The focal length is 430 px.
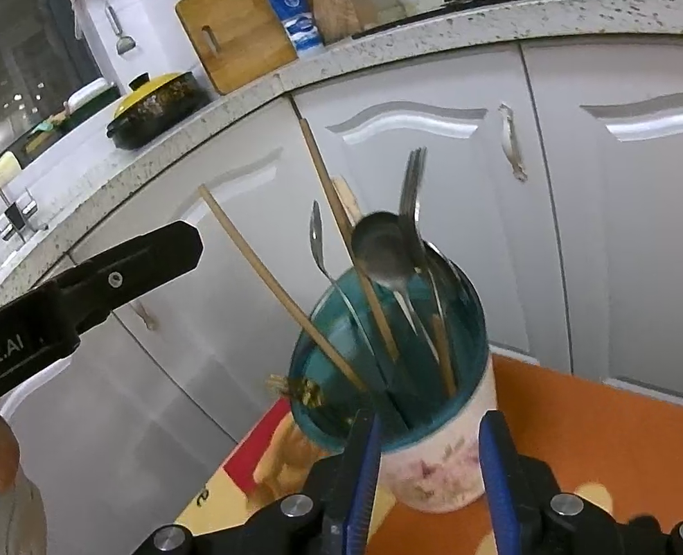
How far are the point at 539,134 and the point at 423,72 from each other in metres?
0.175

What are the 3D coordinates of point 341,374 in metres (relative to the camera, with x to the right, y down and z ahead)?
(-0.001, 0.063, 0.273)

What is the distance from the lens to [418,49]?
0.477 m

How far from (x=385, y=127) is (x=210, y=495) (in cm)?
55.6

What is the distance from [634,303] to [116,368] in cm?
80.1

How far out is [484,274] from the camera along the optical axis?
2.324ft

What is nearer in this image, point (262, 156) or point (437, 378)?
point (437, 378)

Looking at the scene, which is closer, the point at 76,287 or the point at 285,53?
the point at 76,287

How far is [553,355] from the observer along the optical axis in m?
0.713

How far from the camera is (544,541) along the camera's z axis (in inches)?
2.54

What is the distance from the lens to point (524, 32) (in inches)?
14.47

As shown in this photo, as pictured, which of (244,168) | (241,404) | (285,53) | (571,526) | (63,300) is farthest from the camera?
(285,53)

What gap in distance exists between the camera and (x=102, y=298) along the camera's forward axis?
0.121 metres

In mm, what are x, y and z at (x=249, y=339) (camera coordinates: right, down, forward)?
(-175, 113, 782)

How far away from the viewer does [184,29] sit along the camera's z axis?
2.730 feet

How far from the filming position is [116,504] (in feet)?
2.040

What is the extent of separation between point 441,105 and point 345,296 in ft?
1.263

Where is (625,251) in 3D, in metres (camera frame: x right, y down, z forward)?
(0.368, -0.042, 0.469)

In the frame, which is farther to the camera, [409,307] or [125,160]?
[125,160]

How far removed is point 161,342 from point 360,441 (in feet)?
2.105

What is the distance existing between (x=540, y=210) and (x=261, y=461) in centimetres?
46.9

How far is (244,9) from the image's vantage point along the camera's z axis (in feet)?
2.930

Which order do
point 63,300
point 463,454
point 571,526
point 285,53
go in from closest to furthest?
point 571,526 < point 63,300 < point 463,454 < point 285,53
